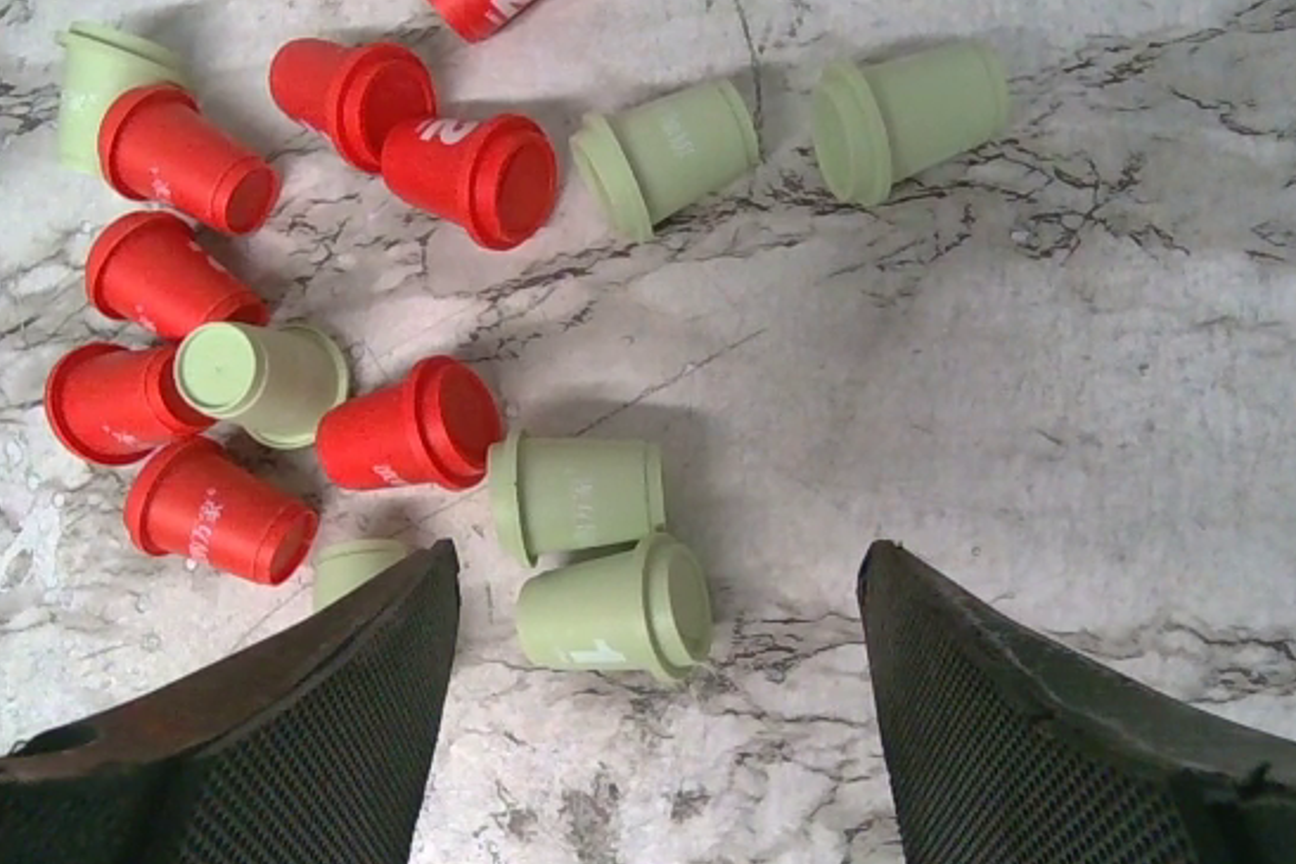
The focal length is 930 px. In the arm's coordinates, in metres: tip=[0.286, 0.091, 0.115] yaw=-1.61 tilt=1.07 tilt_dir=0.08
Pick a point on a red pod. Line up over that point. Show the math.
Red pod: at (197, 507)
Going straight down, the gripper lands at: (737, 594)
Error right in the image ≈ -0.142 m
Error up in the image ≈ 0.022 m
Image right, in the arm's axes = (cos(yaw), sin(yaw)) = (cos(-1.61), sin(-1.61)) = (-0.039, -0.999)
Image up, in the arm's axes = (-sin(yaw), cos(yaw)) = (0.999, -0.039)
Move = error right × image right + error up × image up = -0.142 × (-0.039, -0.999) + 0.022 × (0.999, -0.039) = (0.028, 0.141) m
Target = tip + move = (0.286, 0.091) + (0.028, 0.141) = (0.314, 0.232) m
Length of the move = √(0.028² + 0.141²) = 0.144 m
Already lined up (within 0.02 m)? 0.144 ≥ 0.02, so no
